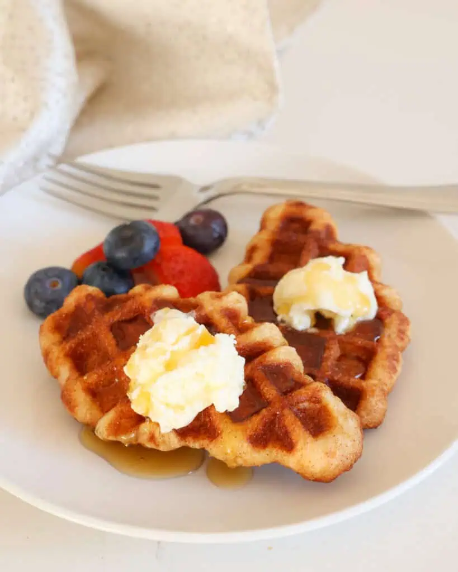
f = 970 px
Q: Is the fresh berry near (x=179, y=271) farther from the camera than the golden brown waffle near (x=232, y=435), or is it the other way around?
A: the fresh berry
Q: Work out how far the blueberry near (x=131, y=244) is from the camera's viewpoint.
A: 12.3 in
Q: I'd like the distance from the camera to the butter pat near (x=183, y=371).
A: 10.2 in
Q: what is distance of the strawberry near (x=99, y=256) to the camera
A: 13.0 in
